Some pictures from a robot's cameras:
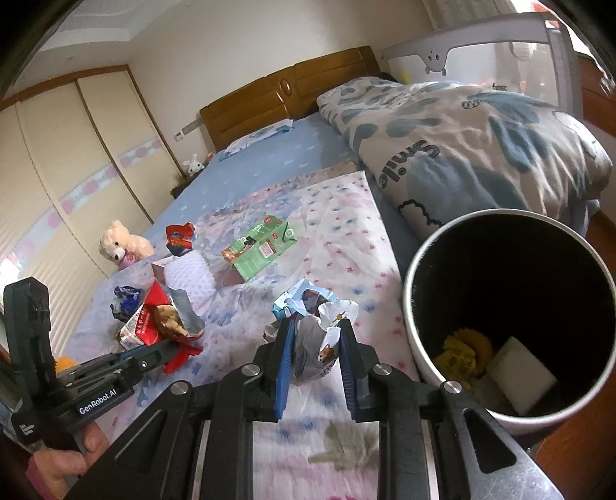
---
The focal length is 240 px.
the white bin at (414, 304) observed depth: 15.5 cm
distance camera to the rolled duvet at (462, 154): 30.0 cm
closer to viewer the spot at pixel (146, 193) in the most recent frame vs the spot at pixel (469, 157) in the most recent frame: The spot at pixel (469, 157) in the most recent frame
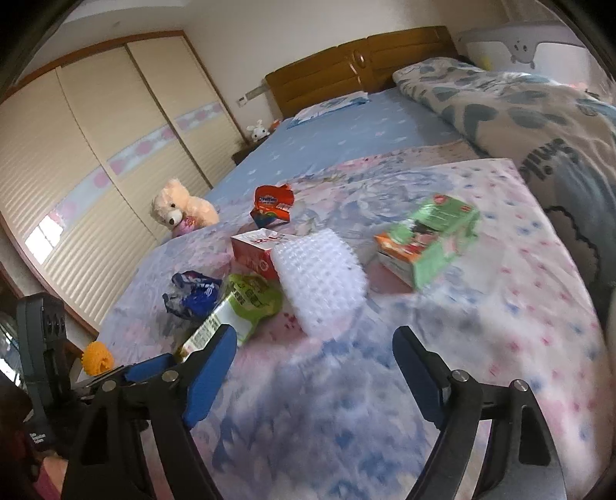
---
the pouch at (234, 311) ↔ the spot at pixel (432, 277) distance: 16.0 cm
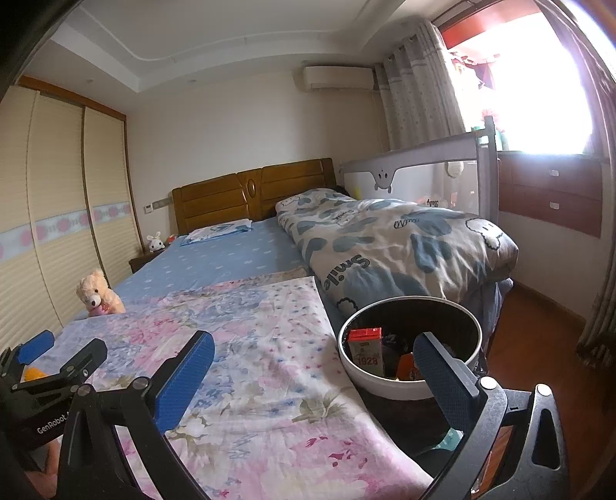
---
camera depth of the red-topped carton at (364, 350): 32.0 cm
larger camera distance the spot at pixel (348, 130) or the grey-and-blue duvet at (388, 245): The spot at pixel (348, 130)
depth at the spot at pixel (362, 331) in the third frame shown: 33.0 cm
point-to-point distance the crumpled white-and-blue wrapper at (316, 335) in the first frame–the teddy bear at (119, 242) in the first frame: 72.6 cm
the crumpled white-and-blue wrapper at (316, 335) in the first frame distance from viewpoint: 10.7 cm
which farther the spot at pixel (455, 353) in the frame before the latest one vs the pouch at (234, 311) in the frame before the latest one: The pouch at (234, 311) in the frame before the latest one
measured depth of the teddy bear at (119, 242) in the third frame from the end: 53.3 cm
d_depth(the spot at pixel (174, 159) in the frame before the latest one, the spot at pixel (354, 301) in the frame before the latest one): 134.9 cm
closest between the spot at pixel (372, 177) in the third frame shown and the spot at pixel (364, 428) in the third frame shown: The spot at pixel (364, 428) in the third frame shown
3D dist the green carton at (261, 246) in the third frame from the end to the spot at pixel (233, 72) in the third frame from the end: 231.2 cm
